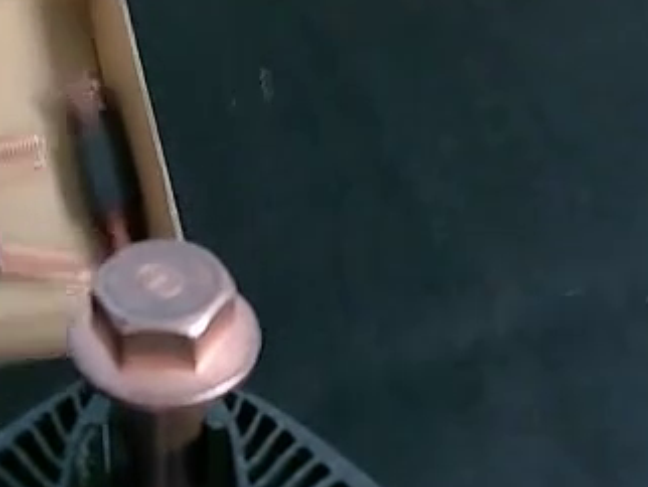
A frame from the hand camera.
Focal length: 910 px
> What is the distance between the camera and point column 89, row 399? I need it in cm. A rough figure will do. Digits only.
12
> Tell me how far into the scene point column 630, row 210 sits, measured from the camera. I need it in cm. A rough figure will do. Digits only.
41
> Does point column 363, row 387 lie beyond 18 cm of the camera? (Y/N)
Y
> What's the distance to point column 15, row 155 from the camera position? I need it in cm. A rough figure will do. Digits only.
31
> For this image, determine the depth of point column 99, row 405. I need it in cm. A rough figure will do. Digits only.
11
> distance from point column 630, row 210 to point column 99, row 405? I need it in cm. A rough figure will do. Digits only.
34
